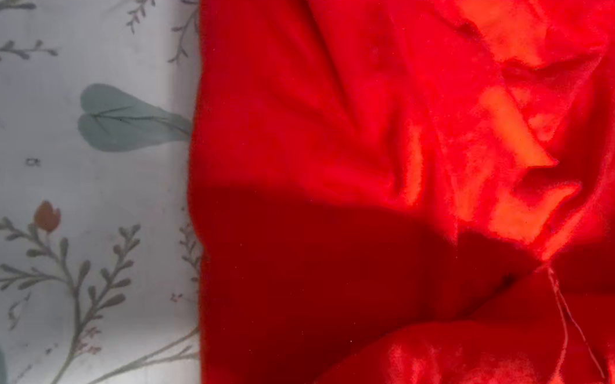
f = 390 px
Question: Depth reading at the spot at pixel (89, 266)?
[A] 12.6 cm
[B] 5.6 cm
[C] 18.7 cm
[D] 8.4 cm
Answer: A

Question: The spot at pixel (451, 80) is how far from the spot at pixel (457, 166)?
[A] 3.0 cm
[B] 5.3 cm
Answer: A

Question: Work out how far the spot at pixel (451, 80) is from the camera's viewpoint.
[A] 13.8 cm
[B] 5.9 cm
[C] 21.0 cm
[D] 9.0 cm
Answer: A

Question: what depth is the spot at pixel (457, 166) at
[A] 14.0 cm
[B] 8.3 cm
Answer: A

